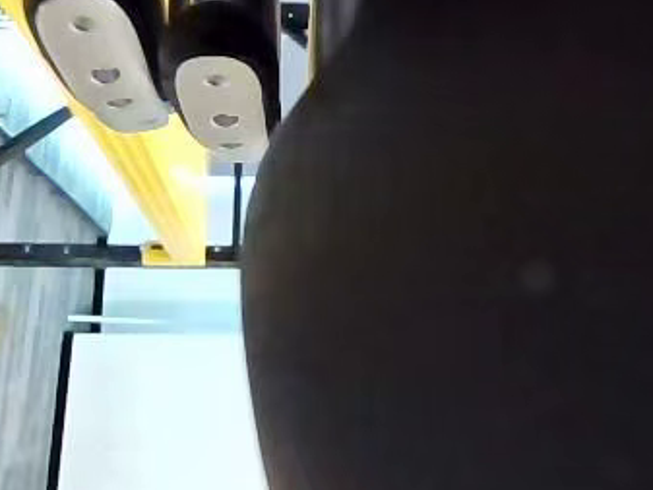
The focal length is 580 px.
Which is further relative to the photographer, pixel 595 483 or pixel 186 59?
pixel 186 59

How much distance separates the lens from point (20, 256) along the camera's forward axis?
89.6cm

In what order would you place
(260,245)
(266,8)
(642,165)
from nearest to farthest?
1. (642,165)
2. (260,245)
3. (266,8)

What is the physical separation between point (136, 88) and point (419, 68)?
0.063 m

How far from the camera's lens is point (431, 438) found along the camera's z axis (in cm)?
5.6

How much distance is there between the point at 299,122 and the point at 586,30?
0.036m

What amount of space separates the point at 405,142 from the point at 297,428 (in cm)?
3.3

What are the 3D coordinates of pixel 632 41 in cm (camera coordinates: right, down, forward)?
(2.6, -1.8, 4.7)

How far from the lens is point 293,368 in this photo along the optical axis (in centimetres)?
6.6

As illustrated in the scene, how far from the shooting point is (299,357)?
2.59 inches

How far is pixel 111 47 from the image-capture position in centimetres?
9.3

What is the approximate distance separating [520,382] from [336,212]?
0.025m

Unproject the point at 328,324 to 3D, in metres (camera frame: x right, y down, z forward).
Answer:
(0.000, 0.008, 0.063)

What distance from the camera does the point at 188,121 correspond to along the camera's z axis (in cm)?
10.3

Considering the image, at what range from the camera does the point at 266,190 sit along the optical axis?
0.074 m

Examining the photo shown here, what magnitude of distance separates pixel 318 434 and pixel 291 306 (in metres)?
0.014

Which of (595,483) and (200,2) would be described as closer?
(595,483)

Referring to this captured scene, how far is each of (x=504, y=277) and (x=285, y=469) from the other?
0.035m

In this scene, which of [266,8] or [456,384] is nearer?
[456,384]

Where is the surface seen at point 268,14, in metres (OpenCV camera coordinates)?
(-0.010, -0.040, 0.098)

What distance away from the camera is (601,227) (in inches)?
1.90

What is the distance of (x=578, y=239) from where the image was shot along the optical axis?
49 mm

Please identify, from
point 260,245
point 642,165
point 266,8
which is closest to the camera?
point 642,165
